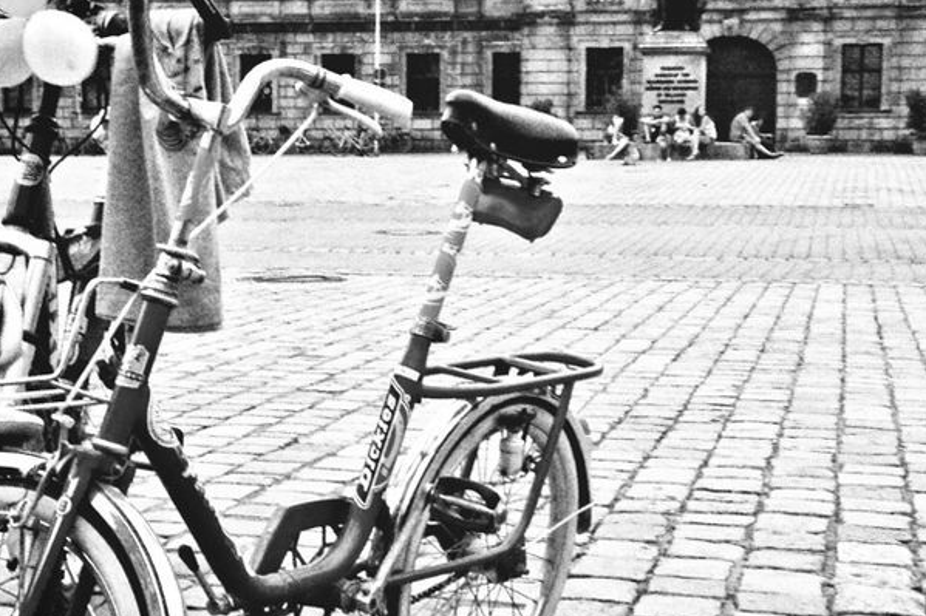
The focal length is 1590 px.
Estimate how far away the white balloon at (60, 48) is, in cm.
271.7
